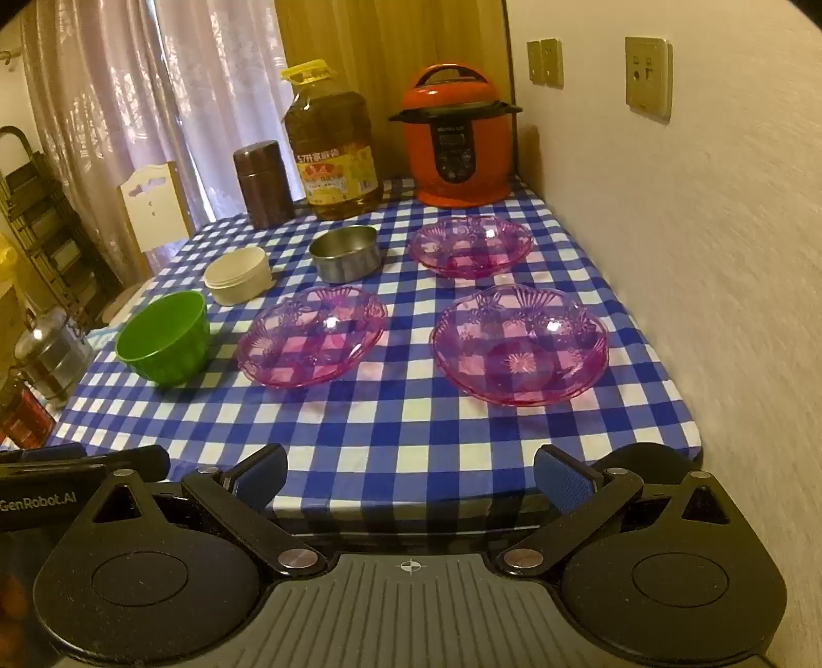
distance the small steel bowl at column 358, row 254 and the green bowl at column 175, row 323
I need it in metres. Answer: 0.298 metres
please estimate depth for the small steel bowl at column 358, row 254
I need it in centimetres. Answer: 55.0 centimetres
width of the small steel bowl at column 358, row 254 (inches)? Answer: 3.9 inches
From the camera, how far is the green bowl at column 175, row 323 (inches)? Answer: 19.6 inches
